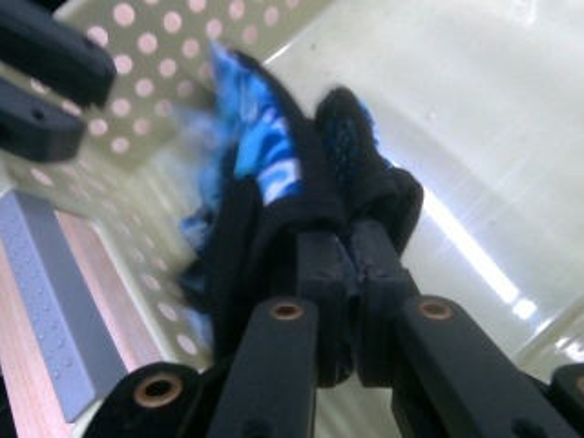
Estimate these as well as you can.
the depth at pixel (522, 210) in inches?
6.2 inches
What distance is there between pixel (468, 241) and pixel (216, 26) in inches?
6.2 inches
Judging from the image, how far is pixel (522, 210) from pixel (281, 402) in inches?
5.8 inches
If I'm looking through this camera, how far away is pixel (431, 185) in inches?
6.8 inches
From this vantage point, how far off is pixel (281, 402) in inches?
1.9 inches
